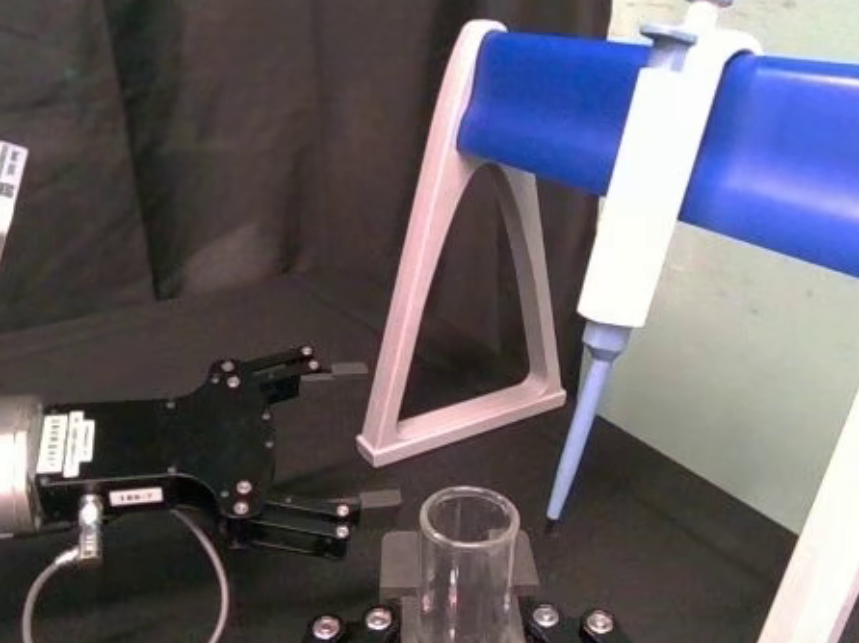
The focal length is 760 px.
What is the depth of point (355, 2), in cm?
72.9
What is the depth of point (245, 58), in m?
0.708
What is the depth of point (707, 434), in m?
0.855
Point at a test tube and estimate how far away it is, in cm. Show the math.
Pixel: (468, 522)
Edges: (421, 597), (511, 599)
Span in the image = √((511 - 421)² + (599 - 597)²) = 90 px
Physical span ≈ 1.7 cm
Distance from the camera = focal length · physical span / span in the image = 760 · 1.7 / 90 = 14.4 cm
